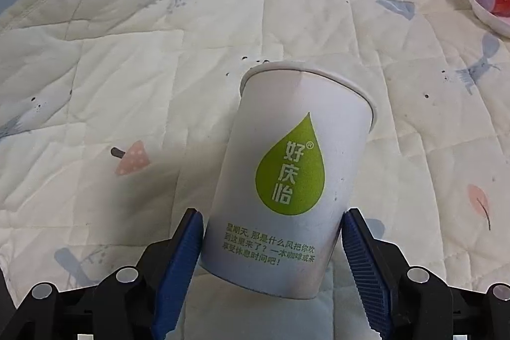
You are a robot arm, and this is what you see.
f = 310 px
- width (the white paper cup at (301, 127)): 4.9 centimeters
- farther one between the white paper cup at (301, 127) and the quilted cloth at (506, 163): The quilted cloth
